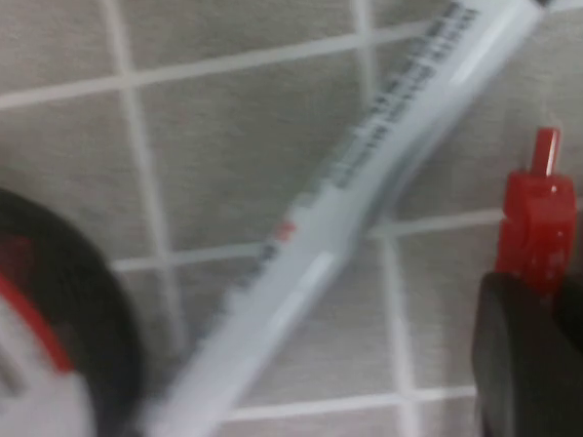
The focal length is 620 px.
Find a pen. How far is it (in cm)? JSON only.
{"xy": [382, 140], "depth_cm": 11.6}
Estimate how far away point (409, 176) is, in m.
0.121
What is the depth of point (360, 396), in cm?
14.6
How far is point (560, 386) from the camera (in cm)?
7.7
